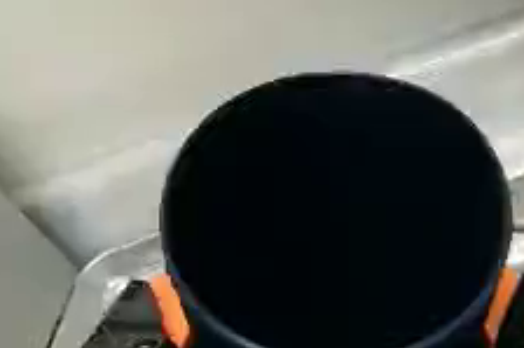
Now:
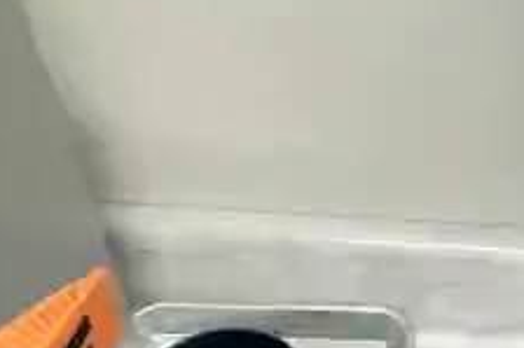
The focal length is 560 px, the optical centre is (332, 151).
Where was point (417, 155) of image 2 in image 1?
[257, 27]
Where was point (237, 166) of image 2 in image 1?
[112, 102]
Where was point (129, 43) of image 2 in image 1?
out of view
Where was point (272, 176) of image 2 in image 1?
[146, 99]
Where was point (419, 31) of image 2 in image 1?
out of view
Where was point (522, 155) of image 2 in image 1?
out of view
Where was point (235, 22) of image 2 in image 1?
out of view
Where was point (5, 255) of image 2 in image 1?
out of view
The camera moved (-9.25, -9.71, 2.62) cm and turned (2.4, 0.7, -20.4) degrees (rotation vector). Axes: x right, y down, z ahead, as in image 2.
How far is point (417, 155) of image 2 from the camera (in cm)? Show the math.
In image 1: (257, 27)
Lens distortion: small
Corrected for the turn = (257, 27) rotated by (-2.4, -0.7, 20.4) degrees = (294, 31)
Disparity in y = 31 - 155 = -124 px
Pixels from centre = 31 - 151 = -120 px
Depth = (focal length * move down - pixels from centre * move ahead) / disparity = (560 * (-9.71) - (-120) * 2.62) / (-124) = (-5437.6 - (-314.4)) / (-124) = -5123.2 / (-124) = 41.3 cm
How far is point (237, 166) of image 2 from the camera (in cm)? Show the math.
In image 1: (112, 102)
Lens distortion: small
Corrected for the turn = (112, 102) rotated by (-2.4, -0.7, 20.4) degrees = (132, 50)
Disparity in y = 50 - 166 = -116 px
Pixels from centre = 50 - 151 = -101 px
Depth = (focal length * move down - pixels from centre * move ahead) / disparity = (560 * (-9.71) - (-101) * 2.62) / (-116) = (-5437.6 - (-264.62)) / (-116) = -5172.98 / (-116) = 44.6 cm
